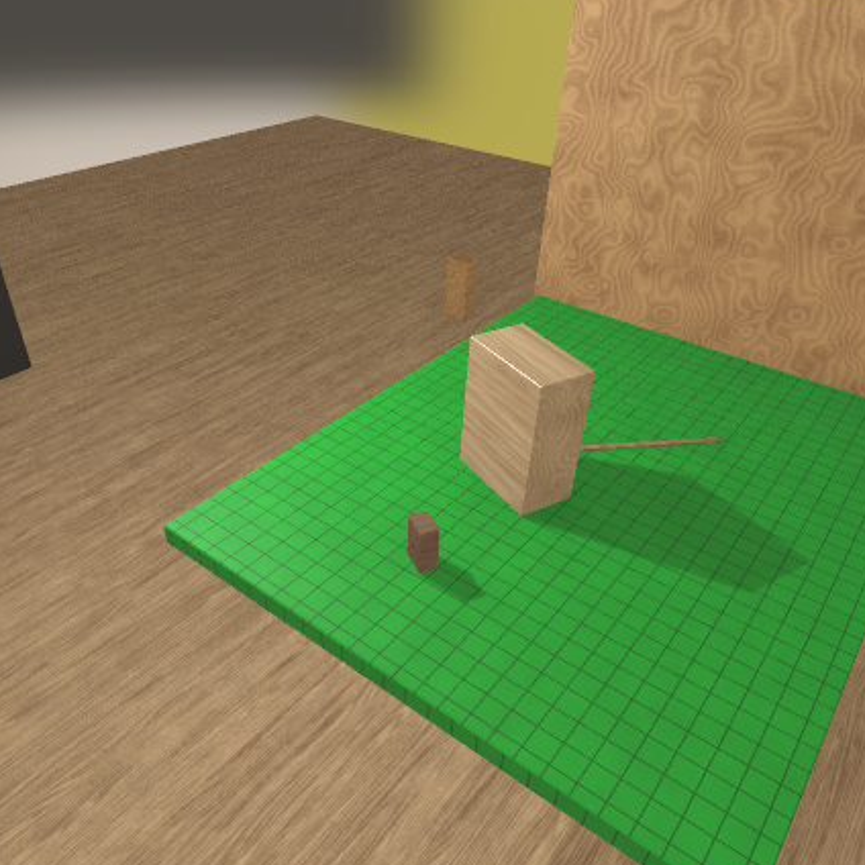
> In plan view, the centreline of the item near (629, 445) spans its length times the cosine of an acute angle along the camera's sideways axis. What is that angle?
10 degrees
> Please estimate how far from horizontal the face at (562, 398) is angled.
90 degrees
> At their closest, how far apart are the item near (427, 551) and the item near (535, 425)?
5.4 in
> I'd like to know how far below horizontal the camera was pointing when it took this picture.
34 degrees
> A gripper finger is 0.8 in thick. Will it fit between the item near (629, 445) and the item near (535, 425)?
no
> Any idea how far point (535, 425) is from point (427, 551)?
7.5 in
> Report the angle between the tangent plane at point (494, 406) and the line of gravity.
0 degrees
